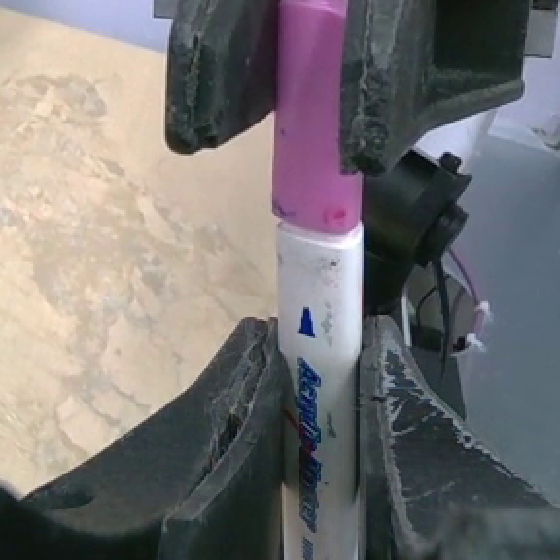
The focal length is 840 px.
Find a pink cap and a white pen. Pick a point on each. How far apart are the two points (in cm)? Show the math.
Pink cap: pixel (317, 109), depth ≈ 10.3 cm
White pen: pixel (319, 362), depth ≈ 11.9 cm
Difference in the image plane ≈ 3.4 cm
Depth difference = 11.9 - 10.3 = 1.6 cm
Distance = √(difference in the image plane² + depth difference²) = √(3.4² + 1.6²) = 3.8 cm
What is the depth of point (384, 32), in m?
0.084
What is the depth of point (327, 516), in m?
0.127
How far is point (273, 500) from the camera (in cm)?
10.3
